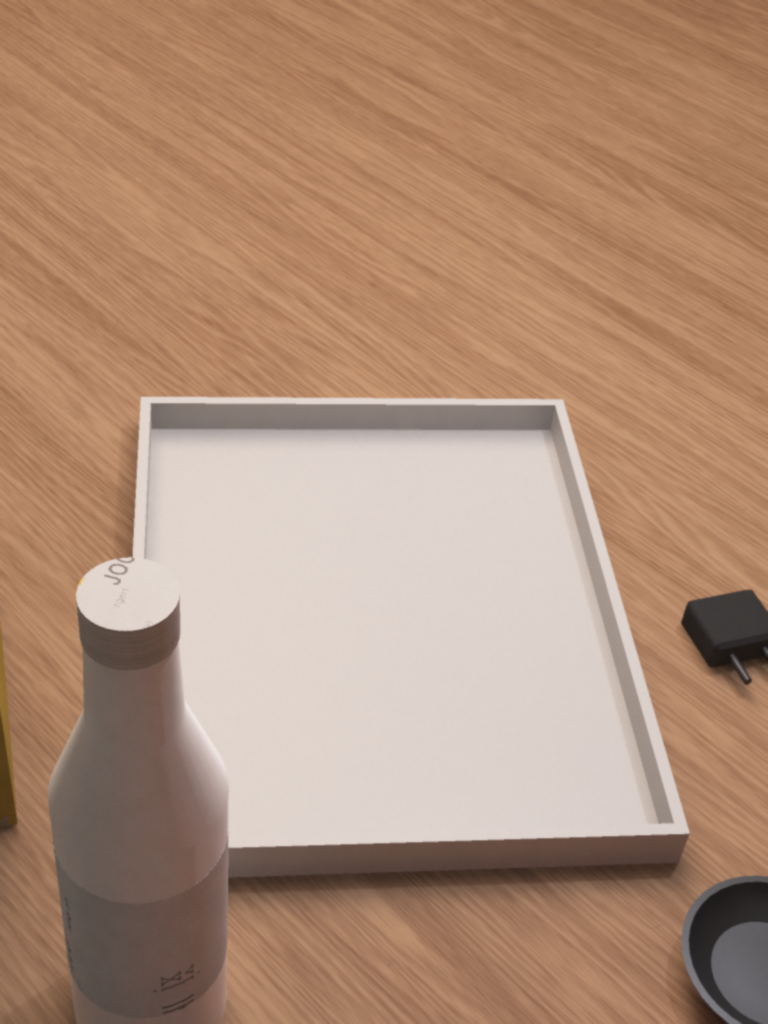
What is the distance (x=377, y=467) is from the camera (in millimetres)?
831

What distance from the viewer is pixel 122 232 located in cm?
99.8

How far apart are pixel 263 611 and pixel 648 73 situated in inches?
28.44

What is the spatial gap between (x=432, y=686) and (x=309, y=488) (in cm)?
15.5

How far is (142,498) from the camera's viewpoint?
0.768m

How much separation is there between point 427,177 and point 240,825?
596mm

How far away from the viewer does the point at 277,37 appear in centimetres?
124.4

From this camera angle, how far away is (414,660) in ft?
2.376

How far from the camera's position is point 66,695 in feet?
2.278

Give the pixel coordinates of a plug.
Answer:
(728, 629)

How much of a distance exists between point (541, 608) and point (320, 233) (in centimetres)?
37.8

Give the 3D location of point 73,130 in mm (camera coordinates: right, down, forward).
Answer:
(-234, -287, 1098)

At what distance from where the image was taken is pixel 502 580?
2.530ft

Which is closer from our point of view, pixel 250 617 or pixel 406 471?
pixel 250 617

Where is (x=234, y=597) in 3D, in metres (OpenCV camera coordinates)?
(-0.076, 0.044, 0.747)

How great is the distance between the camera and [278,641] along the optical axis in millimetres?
726

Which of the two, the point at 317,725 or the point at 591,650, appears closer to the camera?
the point at 317,725
